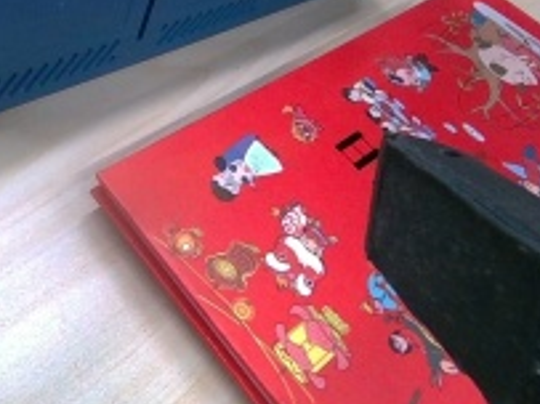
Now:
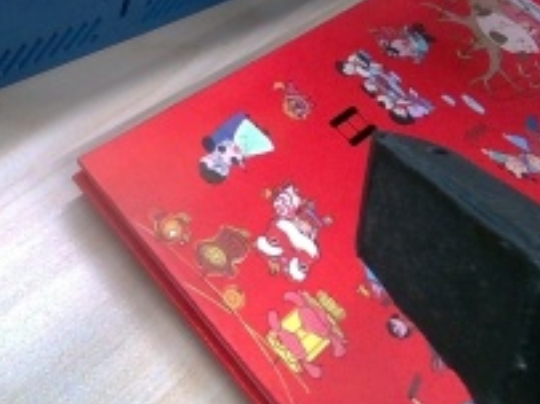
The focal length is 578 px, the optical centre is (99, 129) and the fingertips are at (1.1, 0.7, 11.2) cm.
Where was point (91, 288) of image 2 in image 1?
[106, 298]
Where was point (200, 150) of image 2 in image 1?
[213, 168]
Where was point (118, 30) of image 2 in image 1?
[134, 52]
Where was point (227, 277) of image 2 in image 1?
[237, 290]
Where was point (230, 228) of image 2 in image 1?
[241, 243]
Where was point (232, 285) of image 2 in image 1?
[242, 298]
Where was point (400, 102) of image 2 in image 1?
[403, 128]
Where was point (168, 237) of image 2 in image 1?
[182, 251]
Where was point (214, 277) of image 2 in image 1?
[224, 290]
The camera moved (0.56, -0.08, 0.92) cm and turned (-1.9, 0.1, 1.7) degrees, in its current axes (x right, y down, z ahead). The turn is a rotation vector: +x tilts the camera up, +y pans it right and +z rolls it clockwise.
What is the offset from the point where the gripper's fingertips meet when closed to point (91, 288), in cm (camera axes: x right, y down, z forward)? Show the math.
In image 1: (106, 298)
Lens distortion: small
Without the rotation = (106, 298) rotated by (1.9, -0.1, -1.7) degrees = (110, 277)
Disparity in x = 110 - 91 = 19 px
Pixels from centre = 110 - 99 = 11 px
Depth = (focal length * move right - pixels from centre * move ahead) / disparity = (578 * 0.56 - 11 * 0.92) / 19 = (323.68 - 10.12) / 19 = 313.56 / 19 = 16.5 cm
Right of the camera = (x - centre x) * depth / focal length = (91 - 99) * 16.5 / 578 = -0.2 cm
Down from the camera = (y - centre y) * depth / focal length = (288 - 129) * 16.5 / 578 = 4.5 cm
Offset = (right, down, depth) - fingertips = (-0.2, 4.5, 16.5) - (1.1, 0.7, 11.2) = (-1.3, 3.8, 5.3) cm
Would the fingertips close on that exact spot? no
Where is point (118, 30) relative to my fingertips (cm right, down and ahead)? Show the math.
In image 1: (134, 52)
Lens distortion: small
Without the rotation = (134, 52) rotated by (1.9, -0.1, -1.7) degrees = (131, 31)
Disparity in x = 131 - 118 = 13 px
Pixels from centre = 131 - 99 = 32 px
Depth = (focal length * move right - pixels from centre * move ahead) / disparity = (578 * 0.56 - 32 * 0.92) / 13 = (323.68 - 29.44) / 13 = 294.24 / 13 = 22.6 cm
Right of the camera = (x - centre x) * depth / focal length = (118 - 99) * 22.6 / 578 = 0.7 cm
Down from the camera = (y - centre y) * depth / focal length = (30 - 129) * 22.6 / 578 = -3.9 cm
Offset = (right, down, depth) - fingertips = (0.7, -3.9, 22.6) - (1.1, 0.7, 11.2) = (-0.4, -4.6, 11.4) cm
Would the fingertips close on that exact spot? no
